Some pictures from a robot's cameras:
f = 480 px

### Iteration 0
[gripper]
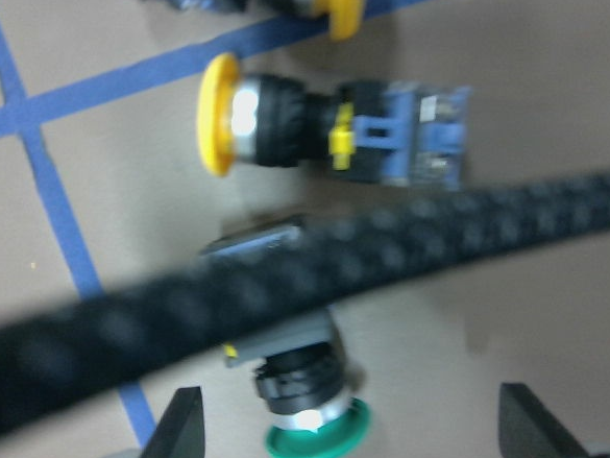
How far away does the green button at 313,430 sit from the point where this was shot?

17.1 centimeters


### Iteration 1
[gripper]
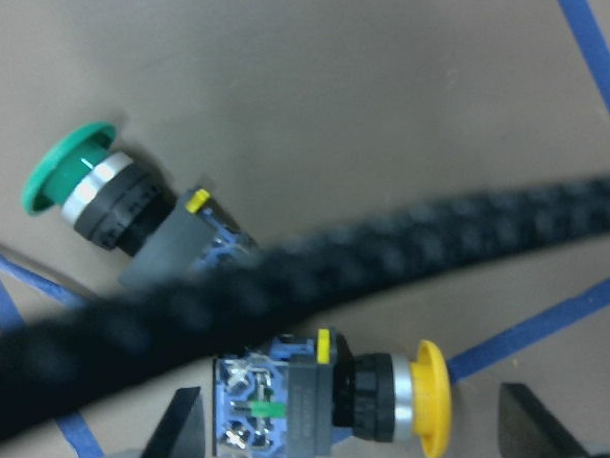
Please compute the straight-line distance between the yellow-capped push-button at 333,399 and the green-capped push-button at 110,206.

9.4 centimeters

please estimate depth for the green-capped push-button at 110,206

15.3 centimeters

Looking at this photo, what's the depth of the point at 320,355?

15.8 centimeters


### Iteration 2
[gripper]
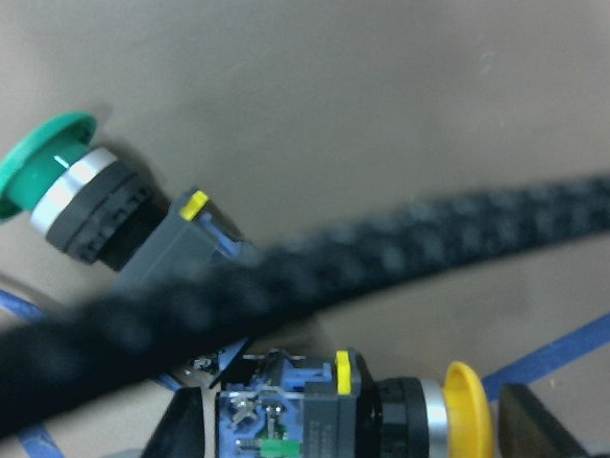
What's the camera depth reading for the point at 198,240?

12.7 centimeters


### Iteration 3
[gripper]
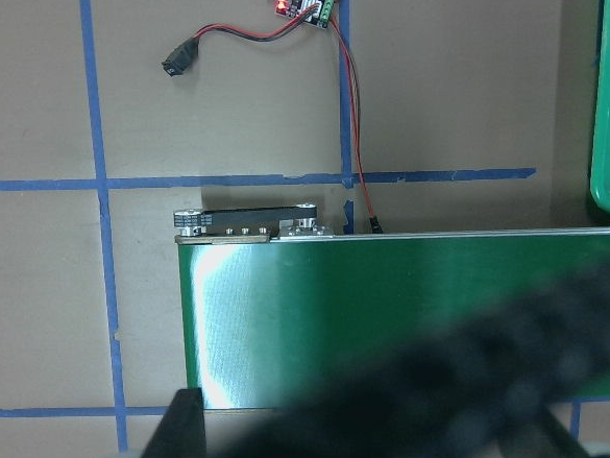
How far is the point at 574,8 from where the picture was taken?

44.7 centimeters

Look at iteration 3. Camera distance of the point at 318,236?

41.8 centimeters

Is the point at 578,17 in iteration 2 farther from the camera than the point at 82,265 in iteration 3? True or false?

false

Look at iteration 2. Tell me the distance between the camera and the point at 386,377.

16.9 centimeters

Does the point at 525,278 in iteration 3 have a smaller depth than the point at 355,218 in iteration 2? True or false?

false

